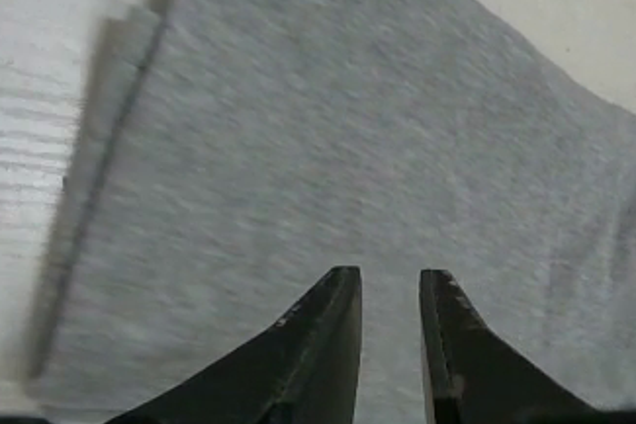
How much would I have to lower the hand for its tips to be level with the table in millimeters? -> 86
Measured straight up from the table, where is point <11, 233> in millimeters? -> 0
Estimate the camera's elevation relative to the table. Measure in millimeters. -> 201
